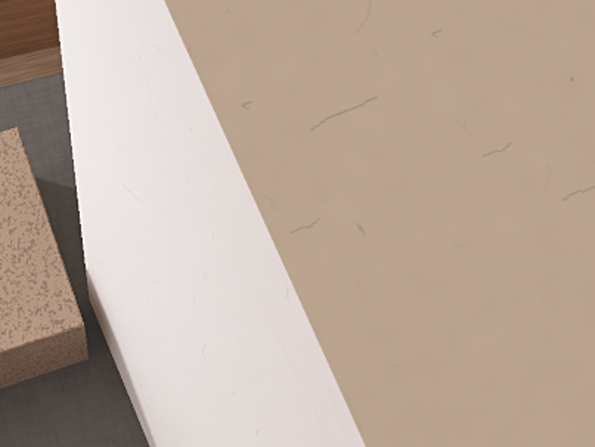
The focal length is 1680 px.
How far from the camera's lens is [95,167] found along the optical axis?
2.042 feet

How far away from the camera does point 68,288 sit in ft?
2.720

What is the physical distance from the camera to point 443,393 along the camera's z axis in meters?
0.340

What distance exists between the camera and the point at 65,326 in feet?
2.701

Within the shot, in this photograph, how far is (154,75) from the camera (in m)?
0.411

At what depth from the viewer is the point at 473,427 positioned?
0.338m
